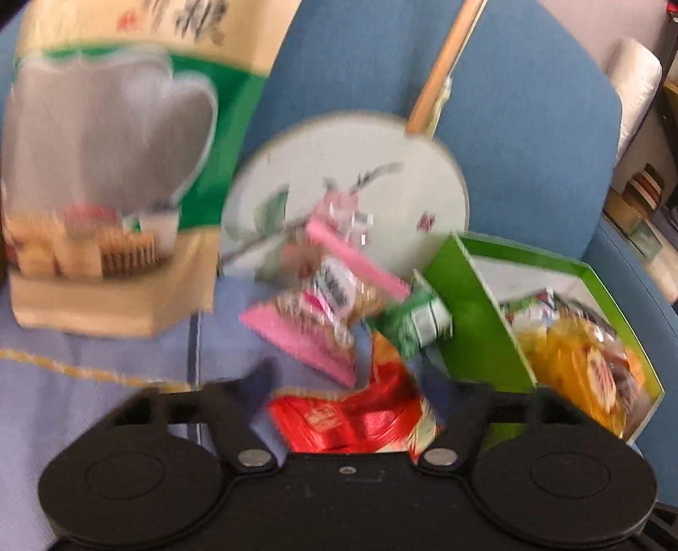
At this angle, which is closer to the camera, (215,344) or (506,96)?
(215,344)

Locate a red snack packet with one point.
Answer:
[360,418]

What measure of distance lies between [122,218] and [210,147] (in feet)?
0.182

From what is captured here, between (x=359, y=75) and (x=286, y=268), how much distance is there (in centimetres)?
14.4

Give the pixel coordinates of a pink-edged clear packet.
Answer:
[326, 293]

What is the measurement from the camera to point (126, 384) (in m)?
0.128

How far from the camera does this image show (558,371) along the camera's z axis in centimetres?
14.8

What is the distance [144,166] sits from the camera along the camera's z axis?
0.113 m

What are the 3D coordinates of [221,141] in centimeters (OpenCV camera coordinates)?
(-6.4, -7.5, 13.6)

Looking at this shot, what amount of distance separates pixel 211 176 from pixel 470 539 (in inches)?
6.86

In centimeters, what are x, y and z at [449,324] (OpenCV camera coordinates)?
(7.2, 2.3, 21.8)

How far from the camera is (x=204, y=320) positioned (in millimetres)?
178

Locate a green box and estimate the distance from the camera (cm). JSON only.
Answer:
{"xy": [475, 322], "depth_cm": 20.1}

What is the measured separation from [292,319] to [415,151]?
0.137m

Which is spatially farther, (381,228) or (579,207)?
(579,207)

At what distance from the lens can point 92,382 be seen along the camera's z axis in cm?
11.8

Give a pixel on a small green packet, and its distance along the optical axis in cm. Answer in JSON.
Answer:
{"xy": [413, 324], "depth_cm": 20.9}

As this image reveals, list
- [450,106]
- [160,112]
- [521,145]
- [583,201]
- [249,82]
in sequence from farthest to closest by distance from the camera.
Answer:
[583,201] > [521,145] > [450,106] > [249,82] > [160,112]

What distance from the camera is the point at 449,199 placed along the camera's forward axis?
0.230 m

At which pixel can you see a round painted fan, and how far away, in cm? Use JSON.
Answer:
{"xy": [352, 186], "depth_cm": 20.2}

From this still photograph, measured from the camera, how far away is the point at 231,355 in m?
0.170

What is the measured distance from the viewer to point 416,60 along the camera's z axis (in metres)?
0.169
